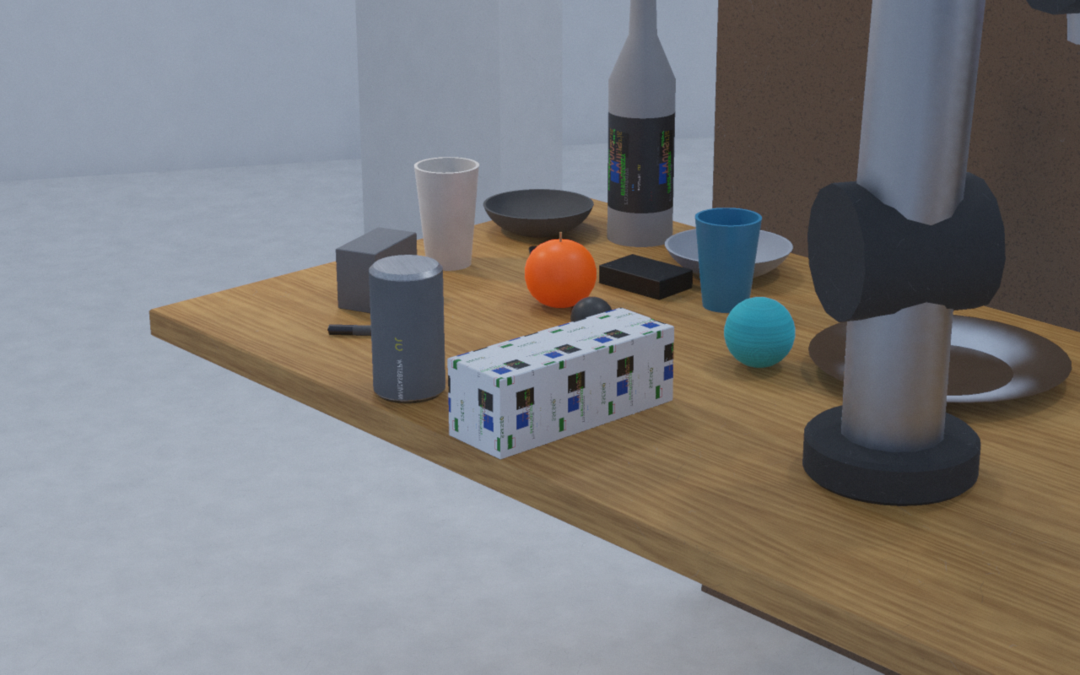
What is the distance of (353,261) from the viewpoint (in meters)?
1.88

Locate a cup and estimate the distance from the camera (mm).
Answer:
(726, 256), 1865 mm

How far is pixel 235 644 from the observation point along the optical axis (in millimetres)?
2567

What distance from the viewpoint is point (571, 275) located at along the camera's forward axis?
1872 millimetres

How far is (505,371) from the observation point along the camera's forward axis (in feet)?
5.04

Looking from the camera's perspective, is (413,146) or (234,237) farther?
(234,237)

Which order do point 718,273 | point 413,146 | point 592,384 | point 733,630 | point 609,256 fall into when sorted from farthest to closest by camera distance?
point 413,146, point 733,630, point 609,256, point 718,273, point 592,384

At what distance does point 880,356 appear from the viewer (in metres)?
1.45

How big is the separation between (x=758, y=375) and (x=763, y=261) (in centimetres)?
25.9

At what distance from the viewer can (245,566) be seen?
109.82 inches

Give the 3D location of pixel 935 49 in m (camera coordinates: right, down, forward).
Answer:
(0.288, -0.210, 1.347)

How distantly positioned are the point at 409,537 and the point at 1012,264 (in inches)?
43.73

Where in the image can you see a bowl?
[538, 211]

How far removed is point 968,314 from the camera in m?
1.89

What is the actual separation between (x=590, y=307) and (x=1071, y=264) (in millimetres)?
650

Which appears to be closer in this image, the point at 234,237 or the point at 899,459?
the point at 899,459

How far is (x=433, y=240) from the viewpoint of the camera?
2.02 m

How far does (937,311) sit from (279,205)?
3399 millimetres

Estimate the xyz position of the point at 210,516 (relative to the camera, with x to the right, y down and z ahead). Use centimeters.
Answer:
(-52.7, 28.7, 295.4)
